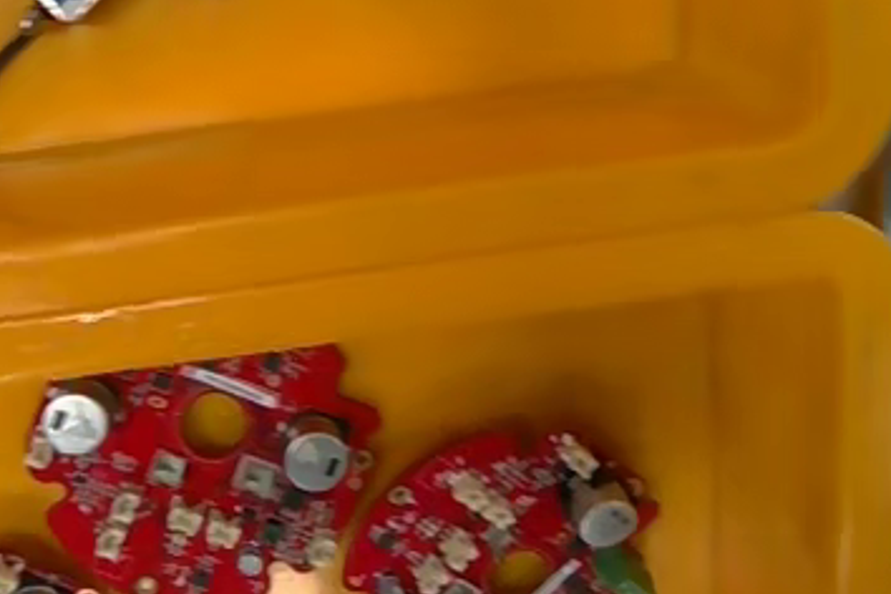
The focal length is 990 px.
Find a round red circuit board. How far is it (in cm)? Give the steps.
Position in the image: (147, 504)
Edge pixels: (57, 504), (369, 463)
Size in the image = √((369 - 57)² + (504 - 463)²) = 315 px
Physical size ≈ 8.6 cm
Depth = focal length · physical size / size in the image = 990 · 8.6 / 315 = 27.0 cm
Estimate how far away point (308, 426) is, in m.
0.264
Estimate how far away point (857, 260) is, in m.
0.206
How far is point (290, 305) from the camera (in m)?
0.202
